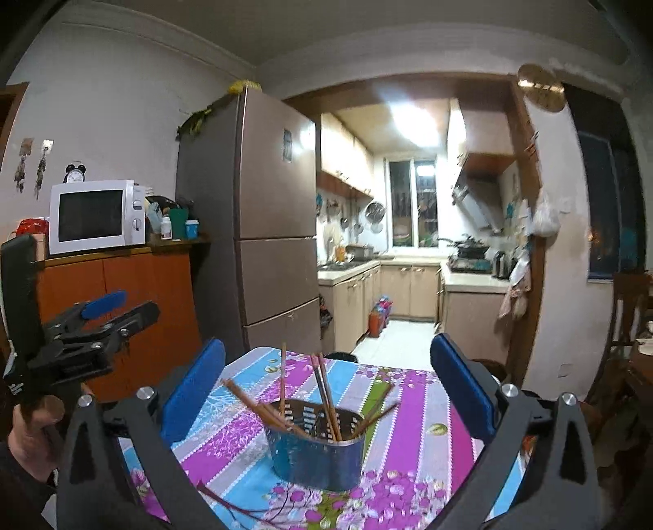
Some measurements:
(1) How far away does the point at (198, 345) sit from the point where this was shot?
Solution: Somewhere near 102.0 cm.
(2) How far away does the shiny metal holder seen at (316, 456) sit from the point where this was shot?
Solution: Somewhere near 26.5 cm.
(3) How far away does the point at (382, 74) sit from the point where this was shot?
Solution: Somewhere near 120.5 cm.
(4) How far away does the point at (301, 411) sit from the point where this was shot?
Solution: Somewhere near 34.1 cm.
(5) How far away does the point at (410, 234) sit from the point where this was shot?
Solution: Somewhere near 350.9 cm.
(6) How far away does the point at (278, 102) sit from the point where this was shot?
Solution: Somewhere near 101.7 cm.
